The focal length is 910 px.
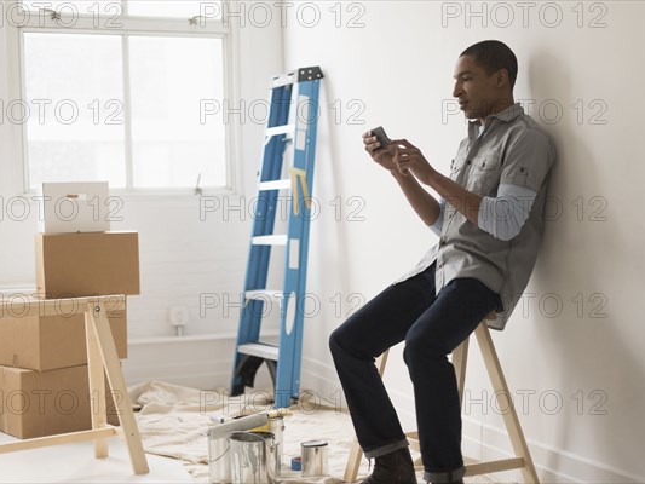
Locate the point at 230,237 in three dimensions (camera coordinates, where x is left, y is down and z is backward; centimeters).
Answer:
(50, -2, -501)

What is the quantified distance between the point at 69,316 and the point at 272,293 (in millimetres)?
1044

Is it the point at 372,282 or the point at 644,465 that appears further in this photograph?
the point at 372,282

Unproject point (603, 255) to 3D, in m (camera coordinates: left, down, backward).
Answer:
(-0.78, 0.04, -2.53)

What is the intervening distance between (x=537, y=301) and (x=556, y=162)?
17.3 inches

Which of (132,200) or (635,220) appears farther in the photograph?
(132,200)

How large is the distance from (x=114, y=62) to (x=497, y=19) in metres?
2.53

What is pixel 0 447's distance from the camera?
304 cm

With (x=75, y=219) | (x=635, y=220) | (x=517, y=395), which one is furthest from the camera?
(x=75, y=219)

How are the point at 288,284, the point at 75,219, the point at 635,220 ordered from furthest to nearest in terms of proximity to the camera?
the point at 288,284 > the point at 75,219 > the point at 635,220

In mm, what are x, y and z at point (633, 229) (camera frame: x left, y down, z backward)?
(-820, -34, -2414)

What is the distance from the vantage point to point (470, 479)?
3041 mm

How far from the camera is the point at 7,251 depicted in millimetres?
4586

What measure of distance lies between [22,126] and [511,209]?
9.82ft

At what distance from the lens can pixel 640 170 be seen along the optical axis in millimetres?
2377

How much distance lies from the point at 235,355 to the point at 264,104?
1.40 meters

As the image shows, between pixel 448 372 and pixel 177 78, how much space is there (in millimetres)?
2979

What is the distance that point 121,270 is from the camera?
3682 millimetres

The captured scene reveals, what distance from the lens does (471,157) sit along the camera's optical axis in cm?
279

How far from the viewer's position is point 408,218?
362 cm

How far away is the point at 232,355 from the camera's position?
497 cm

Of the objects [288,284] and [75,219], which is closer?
[75,219]

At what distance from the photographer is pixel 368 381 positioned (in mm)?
2751
